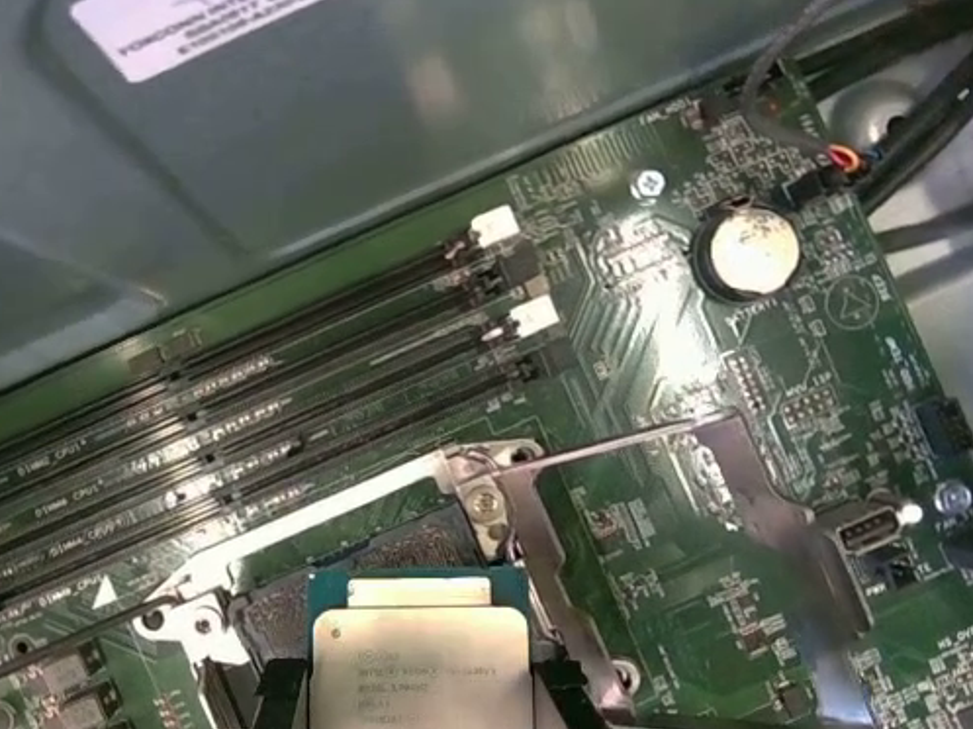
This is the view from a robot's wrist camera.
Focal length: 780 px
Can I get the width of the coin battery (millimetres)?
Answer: 24 millimetres.
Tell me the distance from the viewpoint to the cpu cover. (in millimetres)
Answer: 179 millimetres.
